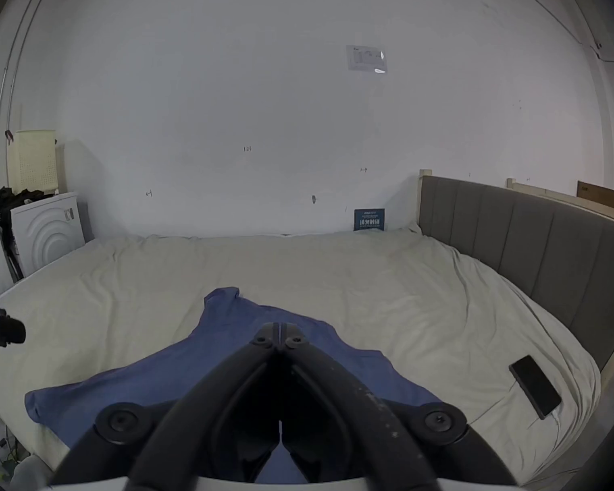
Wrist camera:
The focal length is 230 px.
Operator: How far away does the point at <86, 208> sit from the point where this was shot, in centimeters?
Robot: about 110.2 centimeters
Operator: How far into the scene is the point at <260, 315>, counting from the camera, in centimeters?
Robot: about 52.7 centimeters
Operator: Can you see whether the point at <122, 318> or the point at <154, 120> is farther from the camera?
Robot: the point at <154, 120>
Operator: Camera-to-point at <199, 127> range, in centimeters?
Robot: about 101.4 centimeters
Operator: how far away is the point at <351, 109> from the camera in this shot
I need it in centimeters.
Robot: about 103.3 centimeters
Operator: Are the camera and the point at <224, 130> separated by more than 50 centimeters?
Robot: yes
